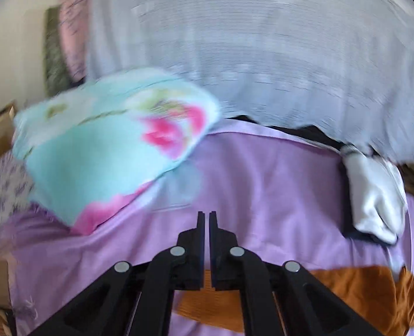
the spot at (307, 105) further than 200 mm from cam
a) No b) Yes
b
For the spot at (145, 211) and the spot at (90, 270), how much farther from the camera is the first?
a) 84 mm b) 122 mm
a
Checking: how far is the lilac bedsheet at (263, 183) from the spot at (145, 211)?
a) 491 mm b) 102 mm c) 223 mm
c
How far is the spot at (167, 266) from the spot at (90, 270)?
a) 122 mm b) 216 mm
b
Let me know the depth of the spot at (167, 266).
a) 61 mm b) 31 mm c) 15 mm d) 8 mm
a
